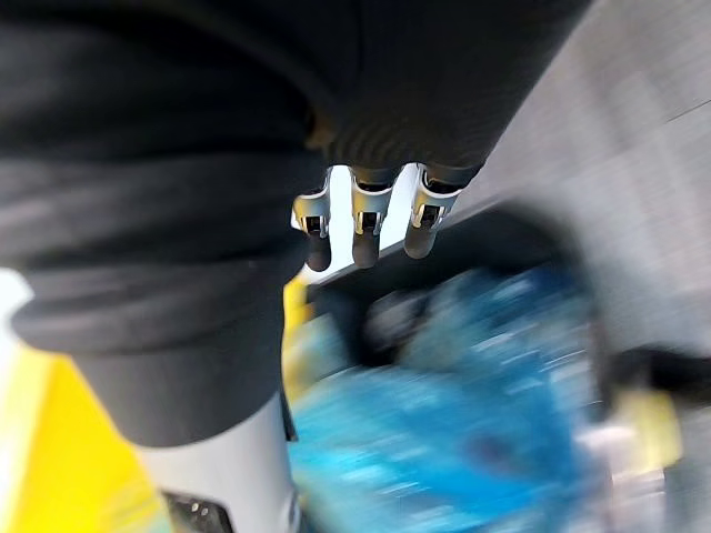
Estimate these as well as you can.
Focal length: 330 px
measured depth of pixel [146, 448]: 2.4 inches.
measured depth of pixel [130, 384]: 2.1 inches.
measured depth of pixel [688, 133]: 18.7 inches.
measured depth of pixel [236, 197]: 2.0 inches.
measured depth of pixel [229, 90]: 1.8 inches.
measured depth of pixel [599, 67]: 23.1 inches.
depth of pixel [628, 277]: 19.3 inches.
